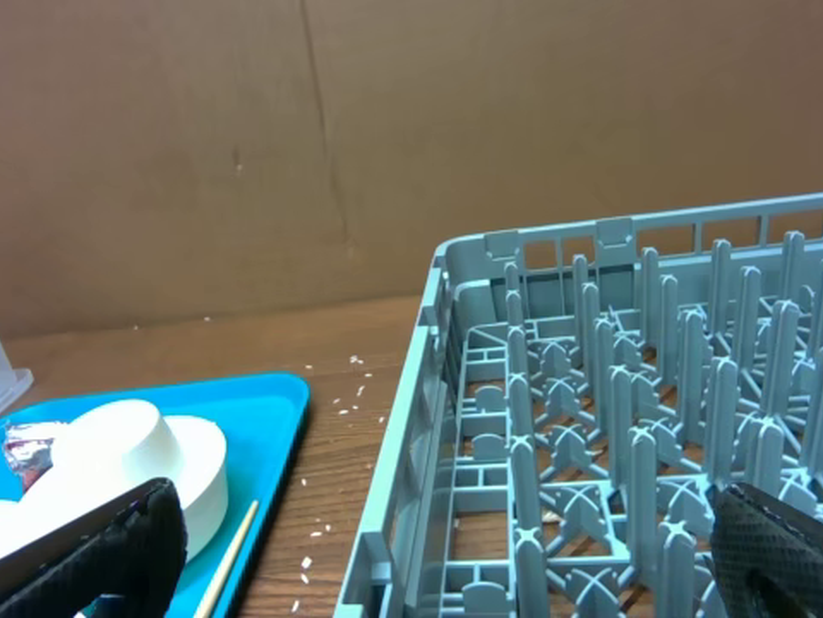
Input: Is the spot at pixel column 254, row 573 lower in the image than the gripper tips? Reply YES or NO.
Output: YES
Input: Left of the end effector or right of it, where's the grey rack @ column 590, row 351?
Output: right
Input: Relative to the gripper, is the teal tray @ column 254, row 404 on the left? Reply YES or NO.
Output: YES
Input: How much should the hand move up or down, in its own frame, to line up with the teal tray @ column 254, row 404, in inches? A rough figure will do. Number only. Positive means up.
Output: -8
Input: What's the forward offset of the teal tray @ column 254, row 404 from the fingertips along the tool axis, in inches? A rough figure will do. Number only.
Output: 13
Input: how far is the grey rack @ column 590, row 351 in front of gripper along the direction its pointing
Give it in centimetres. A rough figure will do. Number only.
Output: 28
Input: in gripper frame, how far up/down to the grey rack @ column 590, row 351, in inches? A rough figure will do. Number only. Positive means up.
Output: -5
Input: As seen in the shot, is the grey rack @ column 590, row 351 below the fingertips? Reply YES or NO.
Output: NO
